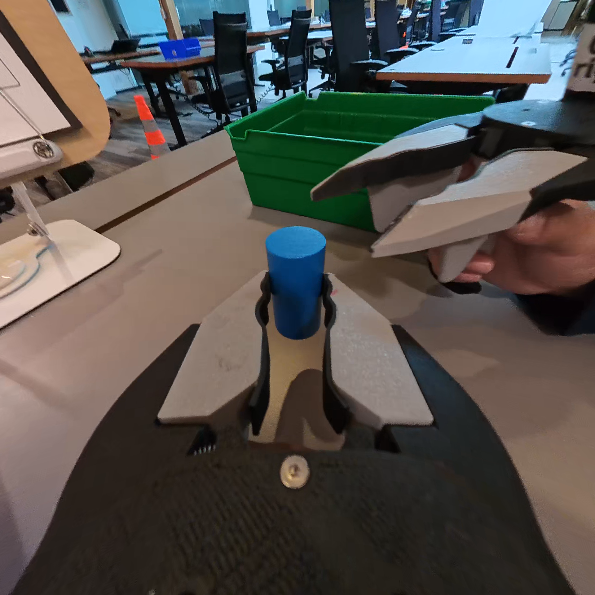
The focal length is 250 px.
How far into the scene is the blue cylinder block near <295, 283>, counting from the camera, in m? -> 0.123
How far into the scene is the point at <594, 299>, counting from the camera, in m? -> 0.171
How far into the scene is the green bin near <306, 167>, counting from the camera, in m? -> 0.289
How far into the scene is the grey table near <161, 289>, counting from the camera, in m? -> 0.266
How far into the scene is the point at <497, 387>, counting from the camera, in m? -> 0.179
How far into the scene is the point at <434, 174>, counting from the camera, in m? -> 0.161
